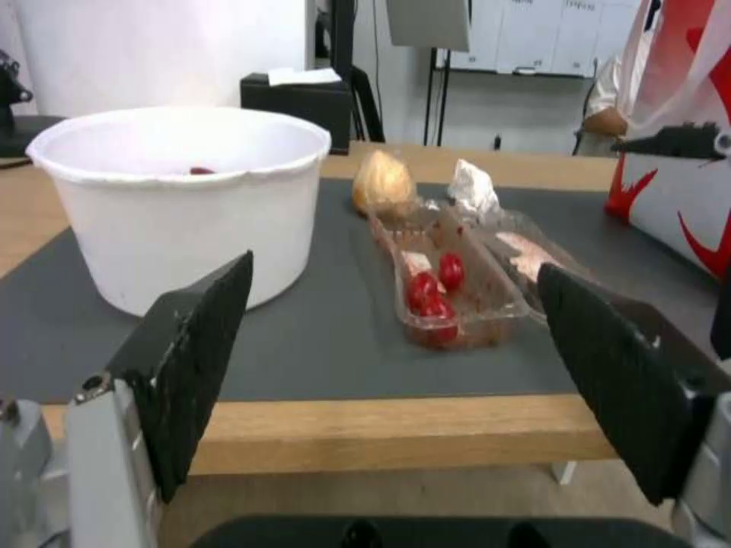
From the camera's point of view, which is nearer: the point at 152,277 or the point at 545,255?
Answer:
the point at 152,277
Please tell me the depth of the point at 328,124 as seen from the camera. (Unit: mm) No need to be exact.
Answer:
688 mm
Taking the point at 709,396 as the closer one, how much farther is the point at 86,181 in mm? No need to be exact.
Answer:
151 mm
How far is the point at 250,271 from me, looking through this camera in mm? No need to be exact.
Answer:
124 mm
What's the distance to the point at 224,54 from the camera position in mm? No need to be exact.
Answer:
762 mm
